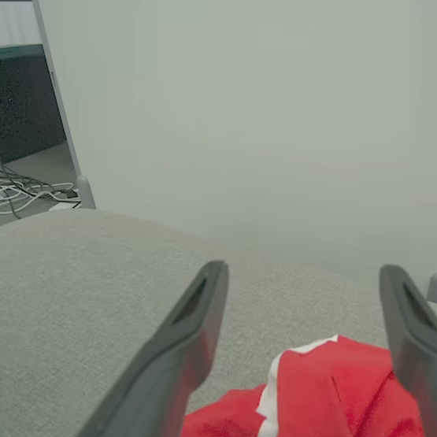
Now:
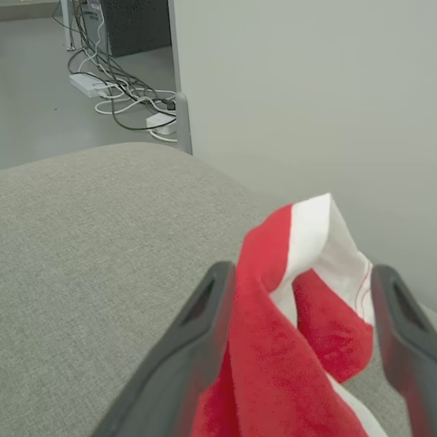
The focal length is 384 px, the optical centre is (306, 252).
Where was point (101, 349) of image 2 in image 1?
[71, 313]
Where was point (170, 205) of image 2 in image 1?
[97, 237]
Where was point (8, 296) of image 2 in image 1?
out of view
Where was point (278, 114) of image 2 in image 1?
[171, 173]
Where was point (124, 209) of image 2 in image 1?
[61, 244]
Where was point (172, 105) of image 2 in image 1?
[72, 194]
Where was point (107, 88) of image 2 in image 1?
[2, 191]
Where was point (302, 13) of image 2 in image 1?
[173, 95]
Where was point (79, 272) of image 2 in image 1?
[39, 281]
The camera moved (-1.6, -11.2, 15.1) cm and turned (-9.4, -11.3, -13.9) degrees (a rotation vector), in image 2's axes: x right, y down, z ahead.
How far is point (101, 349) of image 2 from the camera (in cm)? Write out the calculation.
Same point in image 1: (71, 313)
Lens distortion: small
Corrected for the turn = (71, 313) rotated by (9.4, 11.3, 13.9) degrees = (165, 203)
Disparity in y = 203 - 349 = -146 px
Pixels from centre = 203 - 252 = -49 px
Depth = (focal length * move down - pixels from centre * move ahead) / disparity = (384 * (-11.2) - (-49) * 15.1) / (-146) = (-4300.8 - (-739.9)) / (-146) = -3560.9 / (-146) = 24.4 cm
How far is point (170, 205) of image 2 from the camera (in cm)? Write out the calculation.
Same point in image 1: (97, 237)
Lens distortion: small
Corrected for the turn = (97, 237) rotated by (9.4, 11.3, 13.9) degrees = (198, 138)
Disparity in y = 138 - 205 = -67 px
Pixels from centre = 138 - 252 = -114 px
Depth = (focal length * move down - pixels from centre * move ahead) / disparity = (384 * (-11.2) - (-114) * 15.1) / (-67) = (-4300.8 - (-1721.4)) / (-67) = -2579.4 / (-67) = 38.5 cm
